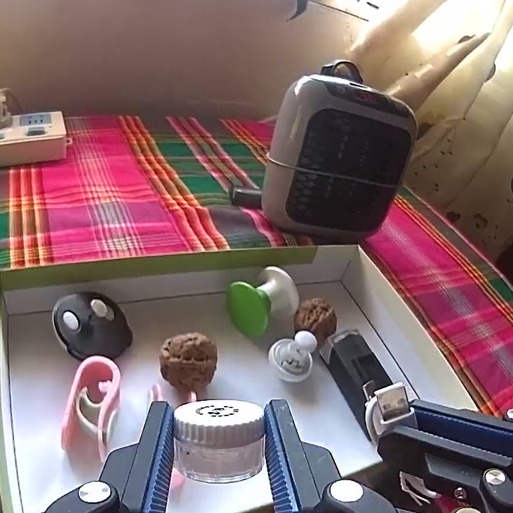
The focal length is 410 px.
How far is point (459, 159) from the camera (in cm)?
65.3
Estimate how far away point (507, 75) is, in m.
0.517
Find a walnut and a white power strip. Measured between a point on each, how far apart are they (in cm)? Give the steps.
Walnut: at (189, 355), depth ≈ 19.6 cm
White power strip: at (33, 138), depth ≈ 33.2 cm
Gap across the image ≈ 23.9 cm
Depth gap = 33.2 - 19.6 = 13.6 cm
Straight-line distance = √(gap across the image² + depth gap²) = √(23.9² + 13.6²) = 27.5 cm
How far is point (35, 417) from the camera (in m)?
0.181
